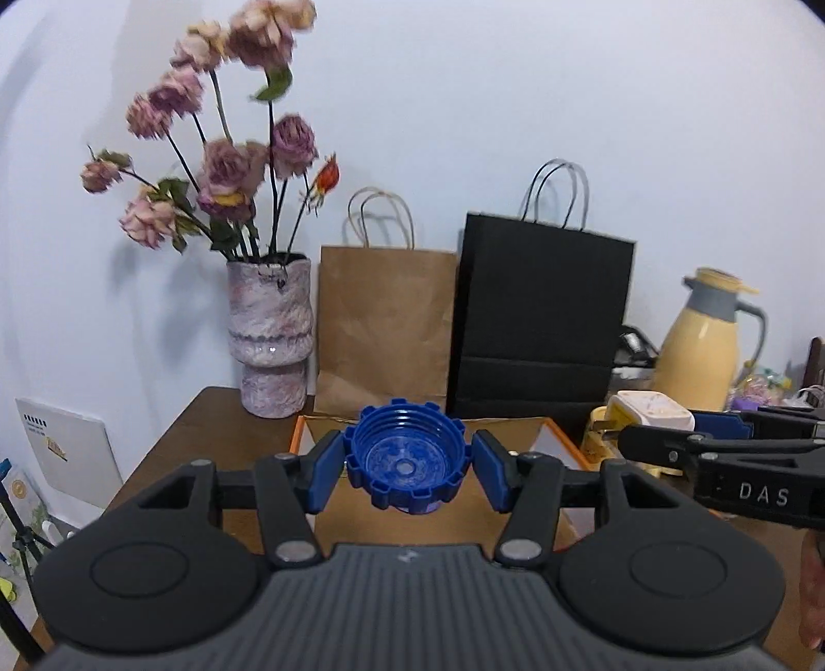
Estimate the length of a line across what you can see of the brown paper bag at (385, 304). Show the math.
True size ≈ 20.5 cm
Edges: (318, 299), (452, 309)
Apparent size = √((452 - 318)² + (309 - 299)²) = 134 px
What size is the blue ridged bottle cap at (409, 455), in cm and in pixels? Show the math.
True size ≈ 4.7 cm
Edges: (345, 446), (468, 465)
Apparent size = √((468 - 345)² + (465 - 446)²) = 124 px
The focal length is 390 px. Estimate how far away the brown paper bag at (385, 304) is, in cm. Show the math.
Depth = focal length · true size / apparent size = 390 · 20.5 / 134 = 59.7 cm
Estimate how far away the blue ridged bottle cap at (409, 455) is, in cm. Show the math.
Depth = focal length · true size / apparent size = 390 · 4.7 / 124 = 14.8 cm
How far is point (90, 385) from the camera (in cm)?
66.0
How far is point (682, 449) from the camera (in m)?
0.13
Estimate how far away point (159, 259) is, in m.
0.58
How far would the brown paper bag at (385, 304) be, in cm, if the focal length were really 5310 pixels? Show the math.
Depth = focal length · true size / apparent size = 5310 · 20.5 / 134 = 812.4 cm
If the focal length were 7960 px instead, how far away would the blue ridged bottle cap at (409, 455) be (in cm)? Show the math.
Depth = focal length · true size / apparent size = 7960 · 4.7 / 124 = 301.7 cm
